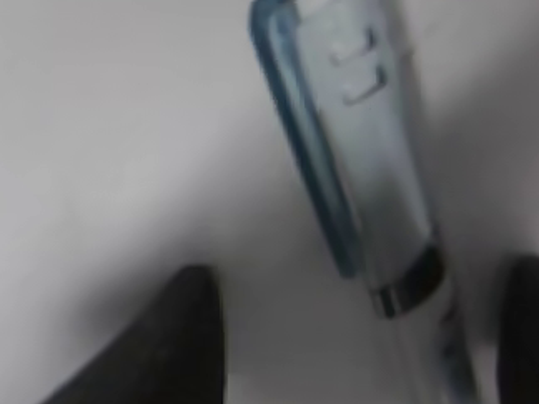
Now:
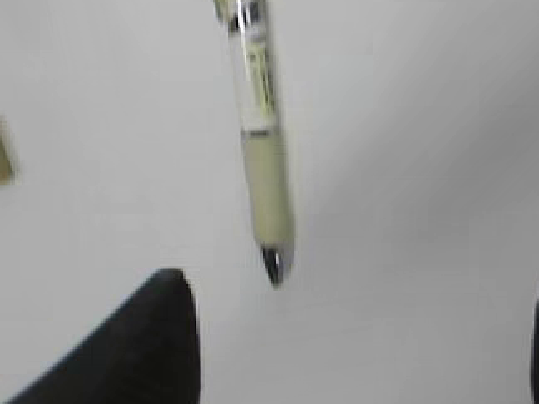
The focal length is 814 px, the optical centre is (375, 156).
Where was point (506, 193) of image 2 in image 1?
out of view
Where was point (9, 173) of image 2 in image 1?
out of view
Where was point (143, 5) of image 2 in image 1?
out of view
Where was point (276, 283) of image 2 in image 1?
out of view
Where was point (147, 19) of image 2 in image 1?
out of view
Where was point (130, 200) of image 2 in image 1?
out of view
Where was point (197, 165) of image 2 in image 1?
out of view
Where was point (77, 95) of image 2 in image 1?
out of view
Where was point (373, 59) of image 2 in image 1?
out of view
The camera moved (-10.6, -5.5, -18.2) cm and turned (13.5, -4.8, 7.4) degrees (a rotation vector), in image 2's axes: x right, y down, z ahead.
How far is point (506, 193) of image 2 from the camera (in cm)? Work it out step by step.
Same point in image 1: out of view, so can't triangulate
Estimated depth ≈ 26.3 cm
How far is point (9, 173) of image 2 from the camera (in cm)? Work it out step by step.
Same point in image 1: out of view, so can't triangulate
Estimated depth ≈ 25.5 cm
